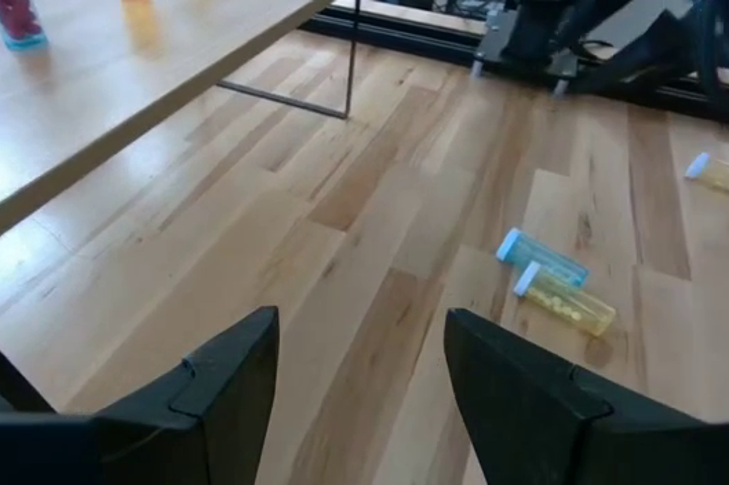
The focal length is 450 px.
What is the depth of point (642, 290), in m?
0.335
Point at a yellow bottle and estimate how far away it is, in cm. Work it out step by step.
Pixel: (569, 303)
Edge pixels: (522, 276), (607, 327)
Apparent span = sqrt((607 - 522)^2 + (327 - 276)^2) = 99 px
Actual span ≈ 6.5 cm
Depth = focal length * actual span / apparent span = 450 * 6.5 / 99 = 29.5 cm
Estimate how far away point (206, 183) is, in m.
0.402
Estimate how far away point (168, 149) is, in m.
0.436
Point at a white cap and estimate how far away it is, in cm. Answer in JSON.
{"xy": [702, 160], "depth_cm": 44.4}
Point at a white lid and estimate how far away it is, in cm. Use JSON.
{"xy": [524, 283], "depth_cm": 31.7}
